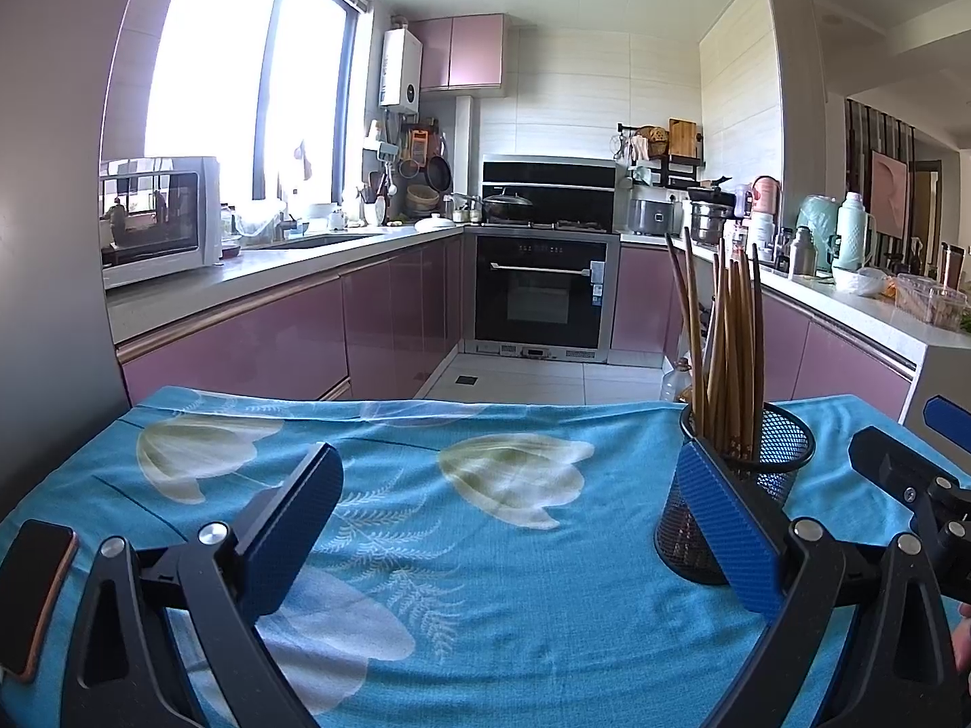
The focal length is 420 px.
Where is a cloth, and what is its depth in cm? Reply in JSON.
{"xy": [484, 602], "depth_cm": 20.2}
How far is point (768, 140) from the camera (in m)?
1.548
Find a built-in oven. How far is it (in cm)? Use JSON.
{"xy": [544, 288], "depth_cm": 242.8}
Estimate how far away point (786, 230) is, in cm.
149.7
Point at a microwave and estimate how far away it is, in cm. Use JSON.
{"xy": [159, 211], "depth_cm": 59.5}
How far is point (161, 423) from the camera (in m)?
0.320
